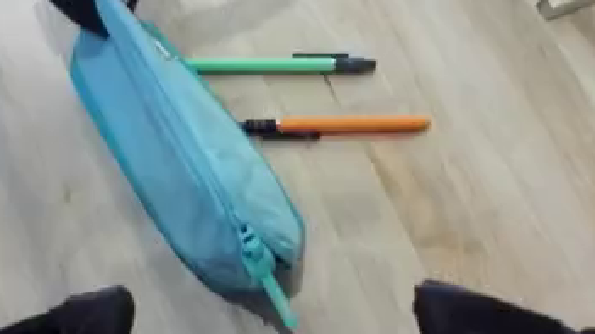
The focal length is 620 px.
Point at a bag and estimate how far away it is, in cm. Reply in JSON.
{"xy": [197, 170], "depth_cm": 34.9}
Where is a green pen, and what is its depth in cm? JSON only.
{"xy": [305, 61], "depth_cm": 47.1}
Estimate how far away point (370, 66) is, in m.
0.474
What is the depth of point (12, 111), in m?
0.462
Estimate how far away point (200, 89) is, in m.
0.375
